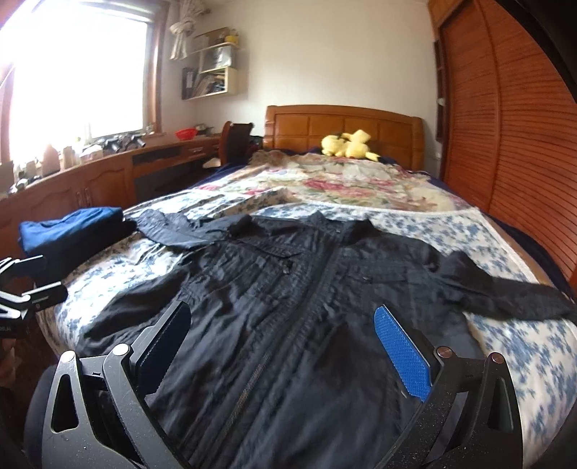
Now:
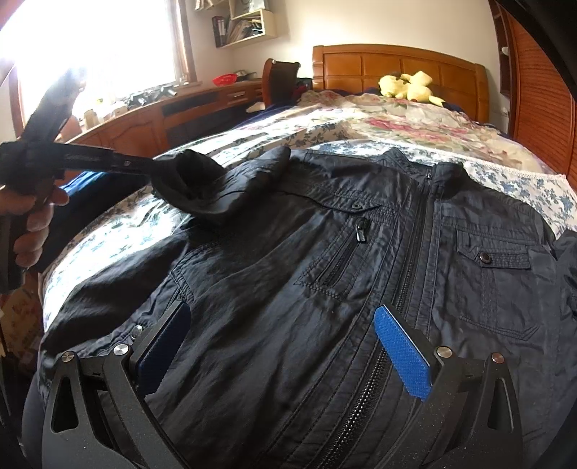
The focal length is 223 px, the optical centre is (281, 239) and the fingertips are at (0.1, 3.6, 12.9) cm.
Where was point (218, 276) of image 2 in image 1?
[211, 289]
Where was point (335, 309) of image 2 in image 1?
[270, 302]
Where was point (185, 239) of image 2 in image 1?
[187, 270]
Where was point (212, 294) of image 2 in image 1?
[210, 297]
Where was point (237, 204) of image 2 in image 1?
[214, 251]
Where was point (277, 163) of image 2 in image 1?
[234, 226]
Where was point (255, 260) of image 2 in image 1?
[227, 282]
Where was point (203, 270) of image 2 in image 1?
[202, 286]
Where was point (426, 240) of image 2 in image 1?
[327, 270]
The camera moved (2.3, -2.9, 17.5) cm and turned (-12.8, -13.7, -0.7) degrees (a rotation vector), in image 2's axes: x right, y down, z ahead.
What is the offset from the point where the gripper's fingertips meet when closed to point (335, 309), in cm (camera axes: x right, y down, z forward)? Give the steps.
Match in image 1: (270, 302)
Lens distortion: small
Corrected for the turn = (270, 302) rotated by (12.8, 13.7, 0.7) degrees = (323, 251)
Disparity in y = 251 - 309 = -58 px
Pixels from centre = 251 - 239 = 12 px
Depth = (focal length × move down - pixels from centre × move ahead) / disparity = (223 × (-2.9) - 12 × 17.5) / (-58) = (-646.7 - 210) / (-58) = -856.7 / (-58) = 14.8 cm
Right of the camera ≈ 3.8 cm
Down from the camera ≈ 4.9 cm
From the fingertips = (right, down, depth) - fingertips = (3.8, 4.9, 14.8) - (0.1, 3.6, 12.9) = (3.7, 1.3, 1.9) cm
Between the fingers? maybe
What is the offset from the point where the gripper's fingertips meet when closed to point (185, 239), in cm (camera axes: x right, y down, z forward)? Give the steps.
Match in image 1: (187, 270)
Lens distortion: too large to triangulate
Depth ≈ 20.7 cm
Right of the camera ≈ -9.6 cm
Down from the camera ≈ 0.0 cm
From the fingertips = (right, down, depth) - fingertips = (-9.6, 0.0, 20.7) - (0.1, 3.6, 12.9) = (-9.7, -3.6, 7.8) cm
Between the fingers? no
